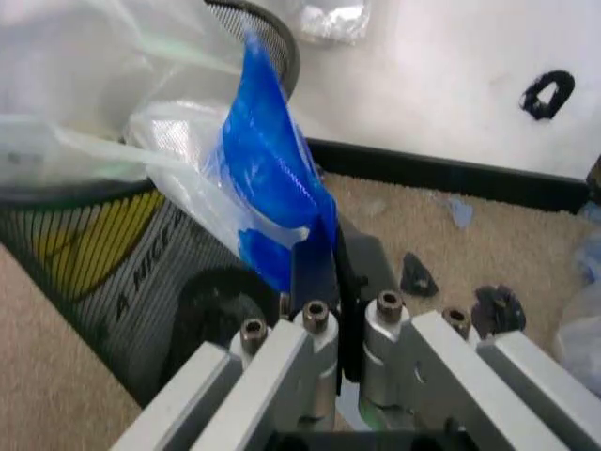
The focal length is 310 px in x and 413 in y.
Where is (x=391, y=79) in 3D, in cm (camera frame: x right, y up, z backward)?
(14.8, 17.8, -48.2)

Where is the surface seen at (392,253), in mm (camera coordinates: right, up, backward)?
(148, -29, -479)

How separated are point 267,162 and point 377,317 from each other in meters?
0.058

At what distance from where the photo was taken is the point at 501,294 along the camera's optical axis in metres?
0.432

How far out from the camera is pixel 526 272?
45.7cm

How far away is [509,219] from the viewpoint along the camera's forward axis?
1.704ft

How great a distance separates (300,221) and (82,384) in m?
0.383

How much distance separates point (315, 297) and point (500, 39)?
0.484 m

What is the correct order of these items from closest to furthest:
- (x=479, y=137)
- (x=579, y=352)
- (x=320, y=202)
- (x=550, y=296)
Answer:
(x=320, y=202)
(x=579, y=352)
(x=550, y=296)
(x=479, y=137)

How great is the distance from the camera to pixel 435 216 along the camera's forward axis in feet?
1.718

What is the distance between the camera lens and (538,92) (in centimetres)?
44.8

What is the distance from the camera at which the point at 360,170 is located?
22.41 inches

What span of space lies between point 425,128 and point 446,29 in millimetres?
118

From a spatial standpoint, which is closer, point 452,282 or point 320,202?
point 320,202

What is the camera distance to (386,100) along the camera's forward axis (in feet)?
1.643

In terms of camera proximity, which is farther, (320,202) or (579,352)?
(579,352)

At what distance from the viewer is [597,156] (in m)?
0.479

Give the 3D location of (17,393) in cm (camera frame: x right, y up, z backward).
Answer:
(-33.2, -14.5, -35.6)

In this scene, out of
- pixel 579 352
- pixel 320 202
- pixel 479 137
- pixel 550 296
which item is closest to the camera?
pixel 320 202

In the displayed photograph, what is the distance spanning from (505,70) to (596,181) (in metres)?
0.231

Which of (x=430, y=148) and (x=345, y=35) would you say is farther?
(x=430, y=148)

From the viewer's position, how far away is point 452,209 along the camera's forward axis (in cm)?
53.0

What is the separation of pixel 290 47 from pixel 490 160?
433 mm
